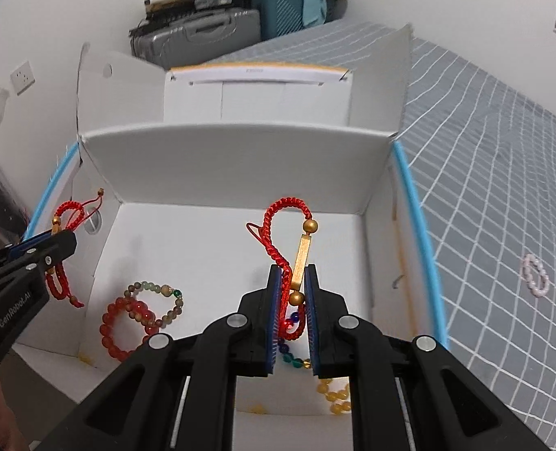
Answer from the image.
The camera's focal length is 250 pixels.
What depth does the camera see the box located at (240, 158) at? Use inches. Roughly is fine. Around 9in
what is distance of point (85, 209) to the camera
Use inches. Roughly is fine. Around 9in
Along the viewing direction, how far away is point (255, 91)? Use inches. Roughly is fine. Around 15in
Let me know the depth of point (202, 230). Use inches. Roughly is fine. Around 11in
